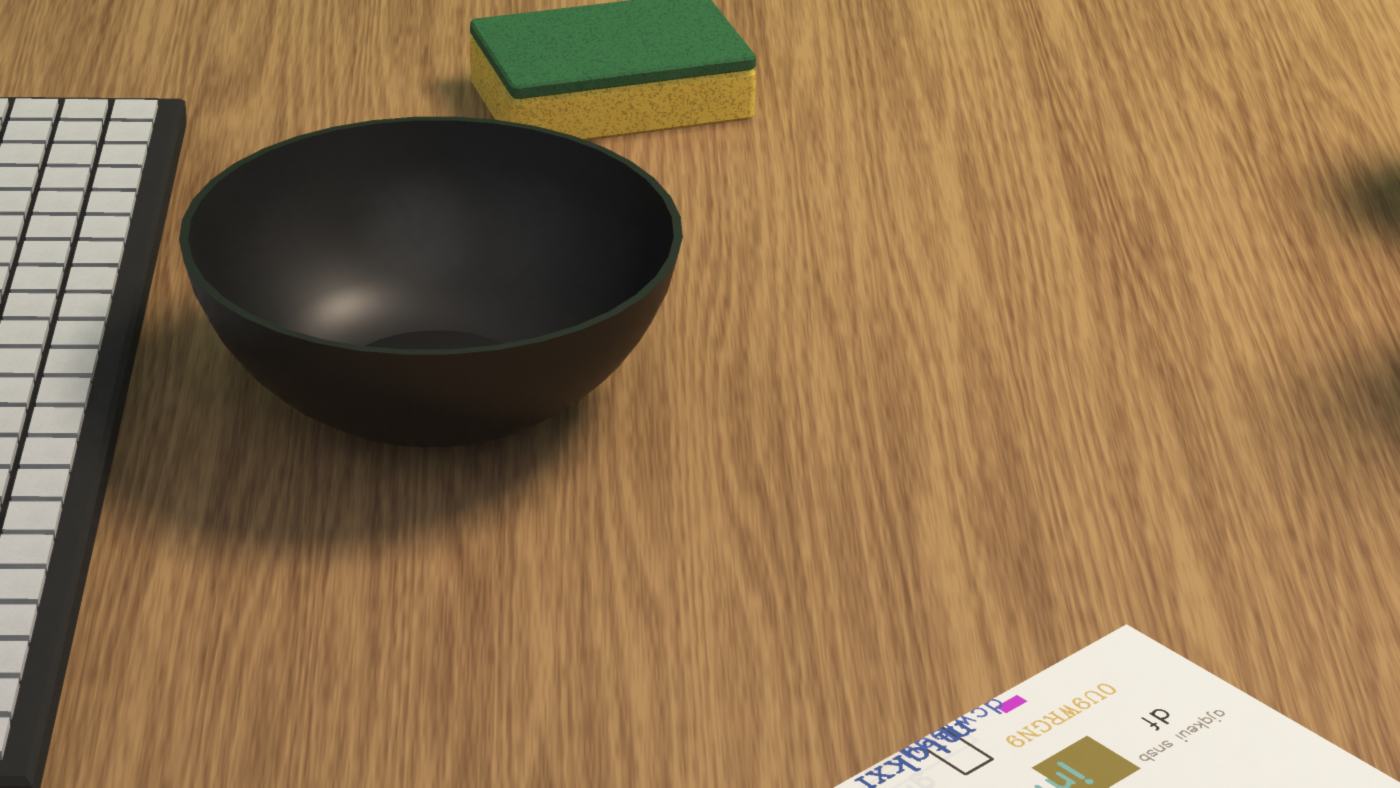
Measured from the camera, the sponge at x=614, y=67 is 1.3 meters away.
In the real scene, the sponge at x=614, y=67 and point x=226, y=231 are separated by 0.2 meters, point to point.
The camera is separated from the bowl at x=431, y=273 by 1.2 meters.
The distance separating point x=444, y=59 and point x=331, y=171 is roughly 0.2 meters.
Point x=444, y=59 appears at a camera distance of 1.4 meters.
